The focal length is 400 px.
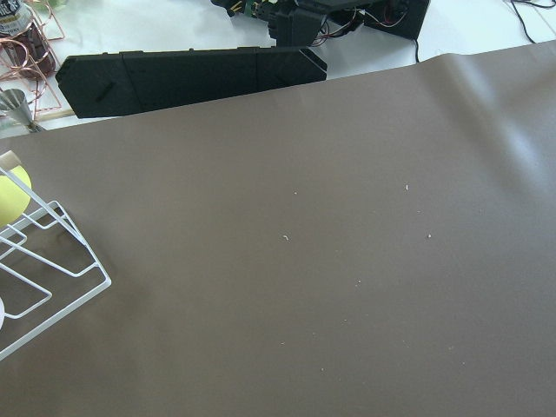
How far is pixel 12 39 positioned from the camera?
0.624 meters

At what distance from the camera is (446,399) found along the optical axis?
1.378 ft

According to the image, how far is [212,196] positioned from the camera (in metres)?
0.520

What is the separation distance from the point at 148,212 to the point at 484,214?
0.428 m

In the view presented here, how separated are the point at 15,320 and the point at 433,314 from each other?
466 millimetres

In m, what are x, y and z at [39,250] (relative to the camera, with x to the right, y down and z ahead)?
(-0.284, 0.047, 0.479)

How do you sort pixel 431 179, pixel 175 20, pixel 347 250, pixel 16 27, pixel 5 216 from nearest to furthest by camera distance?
pixel 5 216, pixel 347 250, pixel 431 179, pixel 16 27, pixel 175 20

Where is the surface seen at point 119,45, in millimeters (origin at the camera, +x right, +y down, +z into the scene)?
(-302, -314, 767)

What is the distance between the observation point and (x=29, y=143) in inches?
21.53

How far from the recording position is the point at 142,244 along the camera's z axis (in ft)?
1.600

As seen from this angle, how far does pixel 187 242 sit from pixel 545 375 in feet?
1.397

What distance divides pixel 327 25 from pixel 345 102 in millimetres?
288

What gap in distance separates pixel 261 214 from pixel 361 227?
127 millimetres

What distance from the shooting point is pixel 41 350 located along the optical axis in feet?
1.411

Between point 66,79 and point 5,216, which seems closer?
point 5,216

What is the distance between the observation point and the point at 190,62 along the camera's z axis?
22.46 inches

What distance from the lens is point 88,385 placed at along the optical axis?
41.6 cm

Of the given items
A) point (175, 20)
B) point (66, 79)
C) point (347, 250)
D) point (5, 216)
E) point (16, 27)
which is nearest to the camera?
point (5, 216)

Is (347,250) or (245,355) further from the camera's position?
(347,250)

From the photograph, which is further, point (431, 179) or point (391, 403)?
point (431, 179)

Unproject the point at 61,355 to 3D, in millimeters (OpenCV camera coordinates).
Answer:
(-231, 154, 428)

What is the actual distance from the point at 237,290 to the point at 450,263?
0.843 ft

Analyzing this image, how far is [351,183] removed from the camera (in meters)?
0.534
